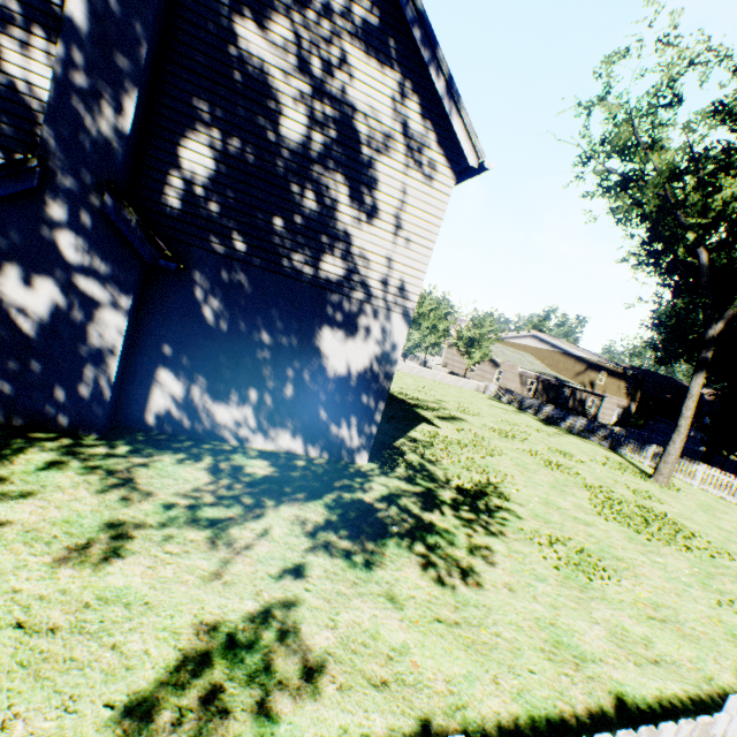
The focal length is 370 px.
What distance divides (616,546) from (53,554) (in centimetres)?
1004

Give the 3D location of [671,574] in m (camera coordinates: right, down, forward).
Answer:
(6.32, 4.28, 7.67)

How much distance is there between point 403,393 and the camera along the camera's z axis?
20.7m

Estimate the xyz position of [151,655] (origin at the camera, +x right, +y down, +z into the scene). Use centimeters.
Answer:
(-178, 236, 302)

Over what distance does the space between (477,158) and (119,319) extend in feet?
23.8

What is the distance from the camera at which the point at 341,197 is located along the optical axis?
283 inches

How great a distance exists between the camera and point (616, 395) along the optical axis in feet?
152

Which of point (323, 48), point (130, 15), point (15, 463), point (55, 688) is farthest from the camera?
point (323, 48)

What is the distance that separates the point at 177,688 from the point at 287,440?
5097 millimetres

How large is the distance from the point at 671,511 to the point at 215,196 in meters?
16.6

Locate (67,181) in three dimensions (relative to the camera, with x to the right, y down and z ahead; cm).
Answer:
(-438, -272, 536)

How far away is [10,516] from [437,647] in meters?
4.82

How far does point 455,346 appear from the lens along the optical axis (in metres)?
38.1

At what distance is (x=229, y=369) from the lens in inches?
283

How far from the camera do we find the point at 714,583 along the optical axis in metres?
7.86

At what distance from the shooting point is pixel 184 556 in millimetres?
4164

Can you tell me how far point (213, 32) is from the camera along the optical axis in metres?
6.02

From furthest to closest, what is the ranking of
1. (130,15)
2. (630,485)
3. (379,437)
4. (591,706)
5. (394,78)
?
(630,485) → (379,437) → (394,78) → (130,15) → (591,706)

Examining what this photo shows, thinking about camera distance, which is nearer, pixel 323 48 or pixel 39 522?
pixel 39 522

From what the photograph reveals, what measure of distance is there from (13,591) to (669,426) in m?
76.8

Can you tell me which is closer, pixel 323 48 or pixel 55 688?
pixel 55 688

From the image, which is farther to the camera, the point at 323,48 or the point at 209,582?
the point at 323,48

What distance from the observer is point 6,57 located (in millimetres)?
5328
